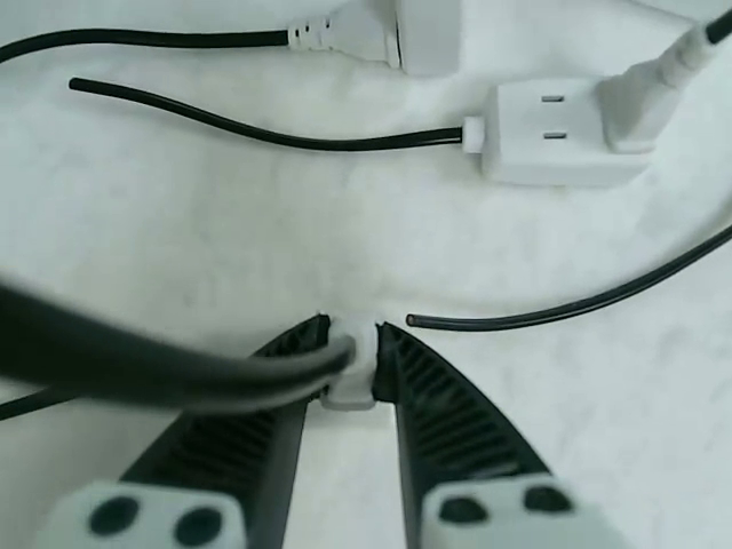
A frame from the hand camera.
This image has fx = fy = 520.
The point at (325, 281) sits 170 millimeters from the camera.
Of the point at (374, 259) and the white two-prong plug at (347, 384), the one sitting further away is the point at (374, 259).
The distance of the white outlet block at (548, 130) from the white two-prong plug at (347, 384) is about 97 millimeters.
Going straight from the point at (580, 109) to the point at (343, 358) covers 105 millimeters.
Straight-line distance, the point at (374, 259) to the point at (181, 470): 100 millimeters.
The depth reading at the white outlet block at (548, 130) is 156 millimeters.
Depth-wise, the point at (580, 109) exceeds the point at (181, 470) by 73 millimeters.
